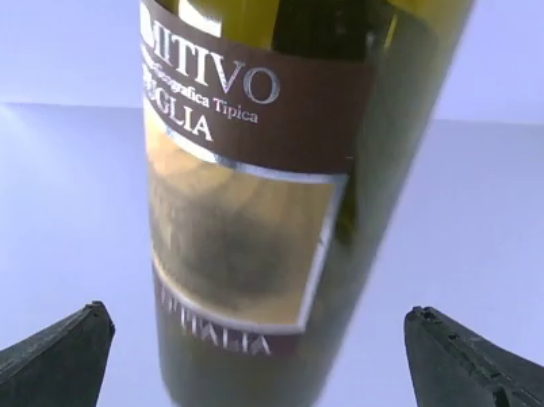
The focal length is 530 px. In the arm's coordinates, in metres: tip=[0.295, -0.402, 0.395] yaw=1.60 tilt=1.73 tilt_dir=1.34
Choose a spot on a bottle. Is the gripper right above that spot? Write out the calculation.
Bottle: at (298, 42)
Spot straight below the gripper: (259, 321)
Offset right in the picture ≈ -0.003 m
Offset up in the picture ≈ -0.076 m (as if seen from straight overhead; perspective puts the point's pixel above the landing spot)
Picture right, in the arm's axes = (cos(yaw), sin(yaw)) = (cos(1.60), sin(1.60)) = (-0.029, 1.000)
Picture up, in the arm's axes = (-sin(yaw), cos(yaw)) = (-1.000, -0.029)
Move = offset right · picture right + offset up · picture up = -0.003 · (-0.029, 1.000) + (-0.076) · (-1.000, -0.029) = (0.076, -0.001) m
New position = tip + move = (0.295, -0.402) + (0.076, -0.001) = (0.371, -0.403) m
Distance to move = √(0.076² + (-0.001)²) = 0.076 m
Lined up (within 0.02 m)? 0.076 ≥ 0.02, so no
